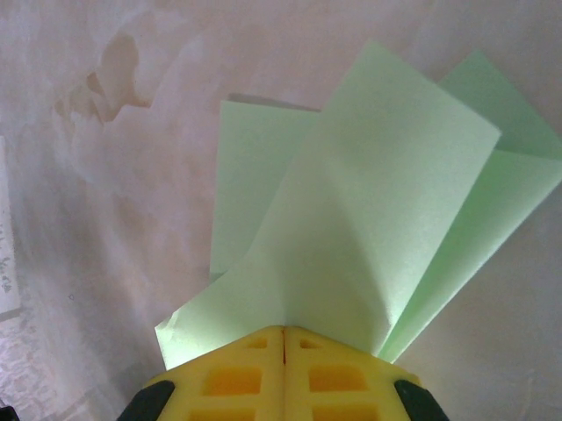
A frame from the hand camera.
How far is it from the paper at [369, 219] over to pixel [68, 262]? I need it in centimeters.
About 18.1 cm
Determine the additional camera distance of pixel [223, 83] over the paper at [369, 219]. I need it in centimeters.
About 2.3 cm
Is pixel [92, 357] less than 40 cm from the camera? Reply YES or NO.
YES
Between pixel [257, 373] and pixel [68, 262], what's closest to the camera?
Pixel [257, 373]
